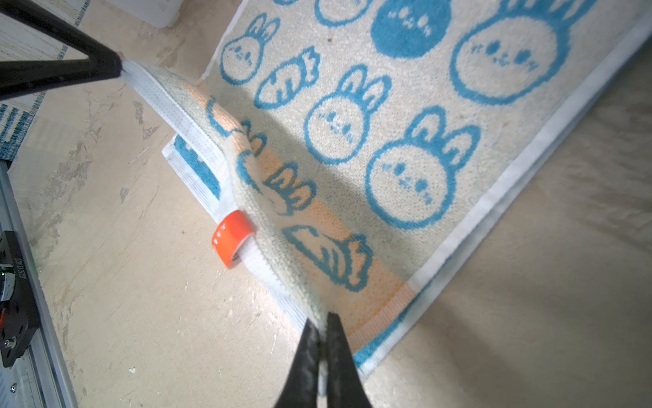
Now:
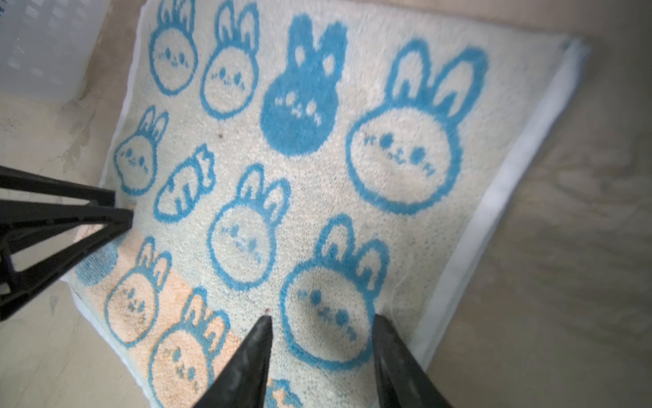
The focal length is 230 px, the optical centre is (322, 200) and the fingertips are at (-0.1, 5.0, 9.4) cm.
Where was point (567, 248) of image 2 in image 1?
[593, 163]
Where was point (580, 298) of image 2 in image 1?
[597, 200]
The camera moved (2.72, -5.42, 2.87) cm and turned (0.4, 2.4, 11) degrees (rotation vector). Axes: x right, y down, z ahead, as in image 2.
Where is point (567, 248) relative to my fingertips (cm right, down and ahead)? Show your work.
Same point in image 1: (593, 163)
Lens distortion: small
With the camera's turn undone = (593, 163) rotated by (-0.4, -2.4, -11) degrees = (560, 119)
Disparity in y = 119 - 248 = -129 px
Pixels from centre = 119 - 200 = -81 px
Depth = (focal length × move down - pixels from centre × move ahead) / disparity = (230 × (-5.42) - (-81) × 2.87) / (-129) = (-1246.6 - (-232.47)) / (-129) = -1014.13 / (-129) = 7.9 cm
Right of the camera ≈ 8.4 cm
Down from the camera ≈ 1.5 cm
From the fingertips = (right, down, depth) - fingertips = (8.4, 1.5, 7.9) - (-0.1, 5.0, 9.4) = (8.5, -3.5, -1.5) cm
If I closed now, would that point be between the fingertips? no
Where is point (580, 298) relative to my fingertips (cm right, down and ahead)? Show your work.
Same point in image 1: (597, 200)
Lens distortion: small
With the camera's turn undone = (597, 200) rotated by (-0.4, -2.4, -11) degrees = (570, 152)
Disparity in y = 152 - 298 = -146 px
Pixels from centre = 152 - 200 = -48 px
Depth = (focal length × move down - pixels from centre × move ahead) / disparity = (230 × (-5.42) - (-48) × 2.87) / (-146) = (-1246.6 - (-137.76)) / (-146) = -1108.84 / (-146) = 7.6 cm
Right of the camera ≈ 8.6 cm
Down from the camera ≈ 3.0 cm
From the fingertips = (right, down, depth) - fingertips = (8.6, 3.0, 7.6) - (-0.1, 5.0, 9.4) = (8.7, -2.0, -1.8) cm
If I closed now, would that point be between the fingertips? no
